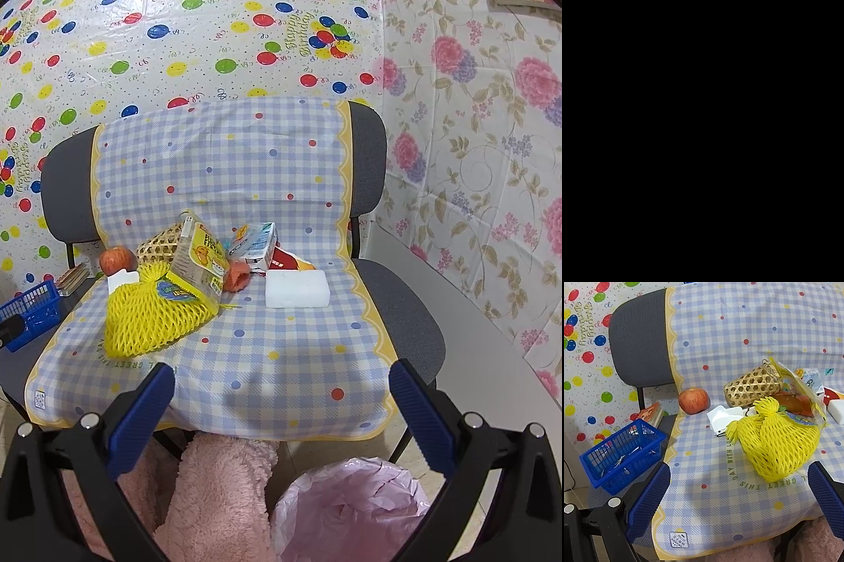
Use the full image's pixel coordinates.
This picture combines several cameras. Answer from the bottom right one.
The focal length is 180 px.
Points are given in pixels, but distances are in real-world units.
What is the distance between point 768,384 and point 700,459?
23.3 centimetres

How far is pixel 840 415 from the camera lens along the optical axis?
336 mm

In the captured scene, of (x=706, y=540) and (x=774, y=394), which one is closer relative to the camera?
(x=706, y=540)

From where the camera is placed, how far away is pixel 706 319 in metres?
0.42

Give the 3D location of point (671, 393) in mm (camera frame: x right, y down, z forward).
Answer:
(-115, -96, 627)

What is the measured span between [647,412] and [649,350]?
172 millimetres

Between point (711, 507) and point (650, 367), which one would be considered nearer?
point (711, 507)

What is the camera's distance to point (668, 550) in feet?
0.78

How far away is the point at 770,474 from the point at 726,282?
473 millimetres

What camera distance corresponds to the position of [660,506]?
0.28 metres

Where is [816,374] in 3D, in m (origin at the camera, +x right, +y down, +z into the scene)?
(0.314, -0.135, 0.436)

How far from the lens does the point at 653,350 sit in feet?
1.52

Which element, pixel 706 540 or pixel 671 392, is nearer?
pixel 706 540

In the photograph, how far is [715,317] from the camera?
0.42 metres

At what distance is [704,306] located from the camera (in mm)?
412

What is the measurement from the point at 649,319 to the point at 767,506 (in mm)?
512

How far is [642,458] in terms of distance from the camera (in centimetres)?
33.9
